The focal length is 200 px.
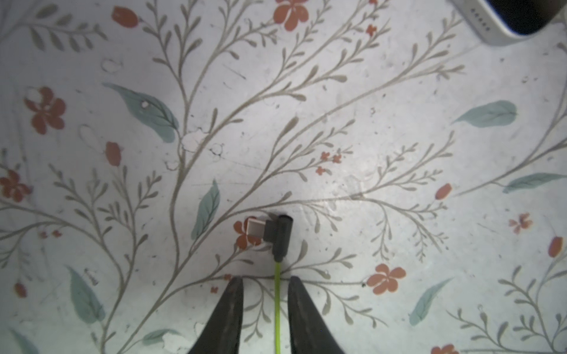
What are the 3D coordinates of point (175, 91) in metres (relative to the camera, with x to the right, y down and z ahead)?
(-0.039, -0.032, 0.082)

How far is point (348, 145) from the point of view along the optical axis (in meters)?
0.09

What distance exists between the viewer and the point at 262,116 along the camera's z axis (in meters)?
0.09

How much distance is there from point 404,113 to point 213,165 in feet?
0.28

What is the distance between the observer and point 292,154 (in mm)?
88

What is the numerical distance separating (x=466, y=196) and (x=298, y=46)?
10.0 cm

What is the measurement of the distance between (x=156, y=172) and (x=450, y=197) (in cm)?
13.5

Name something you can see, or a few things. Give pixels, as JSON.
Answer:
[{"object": "yellow-green earphone cable", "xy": [278, 306]}]

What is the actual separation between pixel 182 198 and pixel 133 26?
0.07 m

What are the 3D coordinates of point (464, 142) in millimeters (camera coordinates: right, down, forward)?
(86, -14, 87)

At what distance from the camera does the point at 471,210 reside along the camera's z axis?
9.4cm

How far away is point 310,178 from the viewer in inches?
3.55

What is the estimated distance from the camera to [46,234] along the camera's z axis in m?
0.09

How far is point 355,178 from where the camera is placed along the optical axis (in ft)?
0.30

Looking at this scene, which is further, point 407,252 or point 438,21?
point 407,252

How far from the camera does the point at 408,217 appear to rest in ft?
0.31

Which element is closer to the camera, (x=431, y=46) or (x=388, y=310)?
(x=431, y=46)
